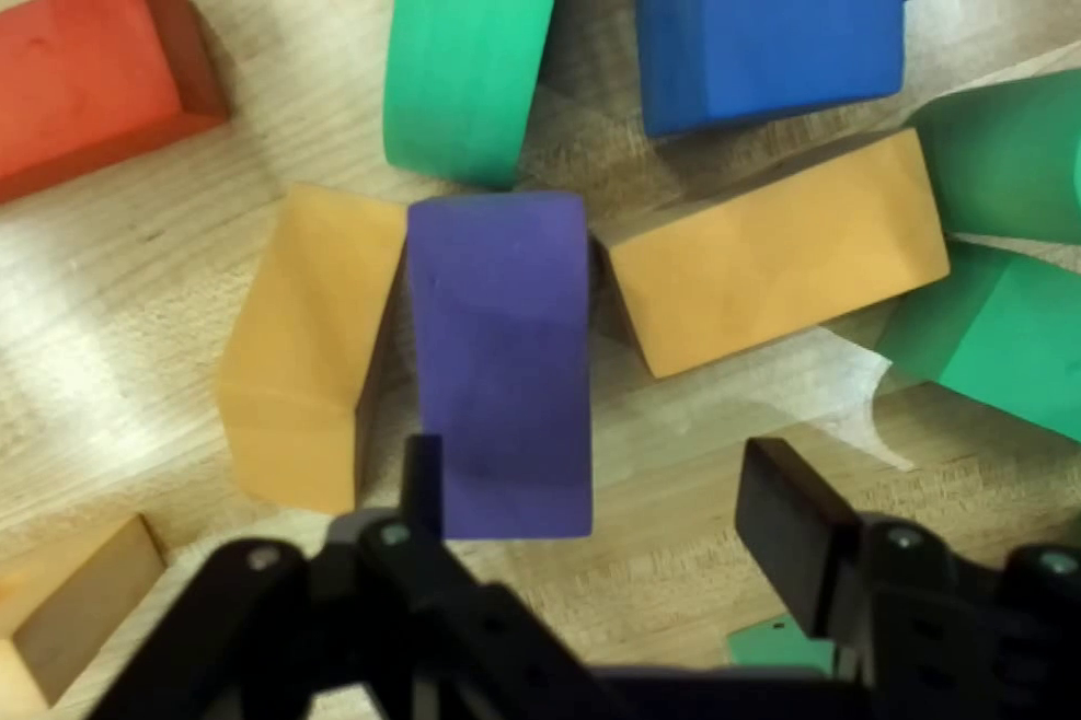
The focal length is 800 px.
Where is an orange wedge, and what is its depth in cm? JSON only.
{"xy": [309, 350], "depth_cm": 21.6}
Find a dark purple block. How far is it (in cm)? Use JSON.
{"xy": [506, 372], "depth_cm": 18.3}
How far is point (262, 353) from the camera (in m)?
0.214
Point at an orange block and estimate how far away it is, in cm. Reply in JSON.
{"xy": [781, 257], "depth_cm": 20.1}
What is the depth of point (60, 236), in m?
0.253
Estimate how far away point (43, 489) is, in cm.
27.5
